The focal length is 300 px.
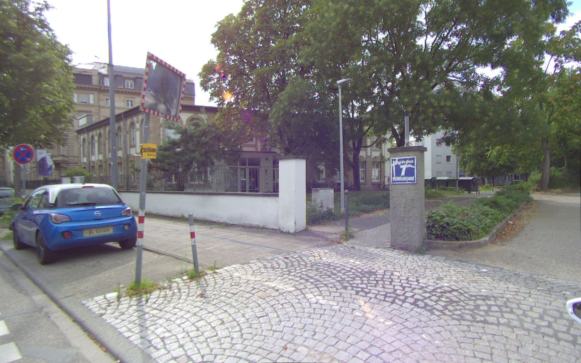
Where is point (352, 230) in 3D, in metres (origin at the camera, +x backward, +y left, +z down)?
(-8.28, -1.67, 1.24)

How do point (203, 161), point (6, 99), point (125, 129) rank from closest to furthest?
1. point (6, 99)
2. point (203, 161)
3. point (125, 129)

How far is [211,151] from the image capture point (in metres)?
20.2

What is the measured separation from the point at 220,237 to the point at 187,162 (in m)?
13.2

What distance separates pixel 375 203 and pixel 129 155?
24941 mm

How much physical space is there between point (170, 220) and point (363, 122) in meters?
8.60

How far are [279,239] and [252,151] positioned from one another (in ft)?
64.1

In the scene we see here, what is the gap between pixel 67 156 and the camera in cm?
4543

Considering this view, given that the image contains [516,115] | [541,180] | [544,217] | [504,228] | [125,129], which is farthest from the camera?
[125,129]

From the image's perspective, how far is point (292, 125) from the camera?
15.3 metres

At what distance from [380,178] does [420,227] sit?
2986 cm

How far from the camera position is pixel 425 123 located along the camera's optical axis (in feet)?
36.2

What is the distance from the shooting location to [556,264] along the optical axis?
4.98 m

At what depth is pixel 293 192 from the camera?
7660mm

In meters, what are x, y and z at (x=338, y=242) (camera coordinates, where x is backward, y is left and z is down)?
(-6.86, -1.05, 1.29)

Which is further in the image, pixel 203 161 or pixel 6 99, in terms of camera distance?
pixel 203 161

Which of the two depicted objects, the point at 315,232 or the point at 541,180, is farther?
the point at 541,180

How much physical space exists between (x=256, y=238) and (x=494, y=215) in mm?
6420

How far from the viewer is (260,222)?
8.48 m

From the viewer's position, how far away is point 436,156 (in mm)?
57937

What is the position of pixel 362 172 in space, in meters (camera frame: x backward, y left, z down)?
(-34.17, -8.00, -1.23)

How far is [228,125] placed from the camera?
2325cm

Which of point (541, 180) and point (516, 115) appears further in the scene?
point (541, 180)
